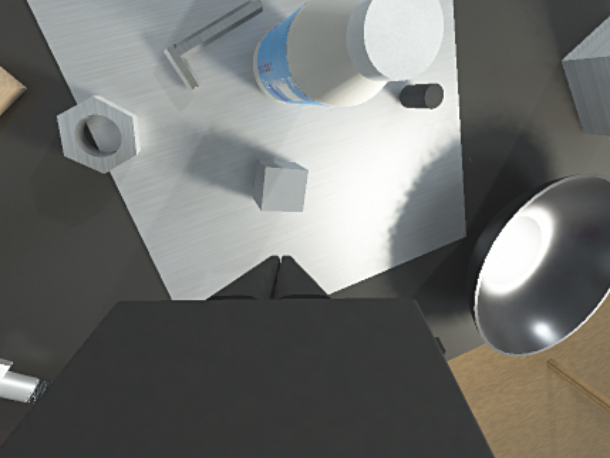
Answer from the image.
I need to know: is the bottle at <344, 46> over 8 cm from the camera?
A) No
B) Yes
B)

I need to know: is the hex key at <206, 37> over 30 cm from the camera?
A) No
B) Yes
A)

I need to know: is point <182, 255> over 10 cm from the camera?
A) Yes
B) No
A)

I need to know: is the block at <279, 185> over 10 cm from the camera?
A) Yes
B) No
A)

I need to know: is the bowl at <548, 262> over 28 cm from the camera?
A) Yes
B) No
A)

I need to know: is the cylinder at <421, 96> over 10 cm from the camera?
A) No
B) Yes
B)

